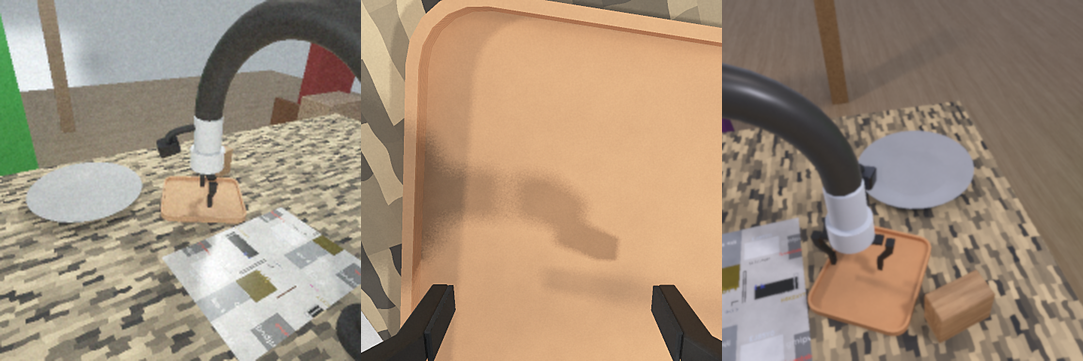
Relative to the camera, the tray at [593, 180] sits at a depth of 0.13 m.
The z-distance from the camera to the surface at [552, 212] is 0.14 m.
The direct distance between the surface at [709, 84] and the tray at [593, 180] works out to 0.05 m.
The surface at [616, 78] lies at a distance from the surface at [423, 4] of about 0.07 m.
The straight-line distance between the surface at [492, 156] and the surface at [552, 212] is 0.03 m.
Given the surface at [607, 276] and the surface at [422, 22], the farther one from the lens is the surface at [607, 276].
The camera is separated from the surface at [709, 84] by 0.12 m.
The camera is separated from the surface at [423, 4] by 0.12 m.
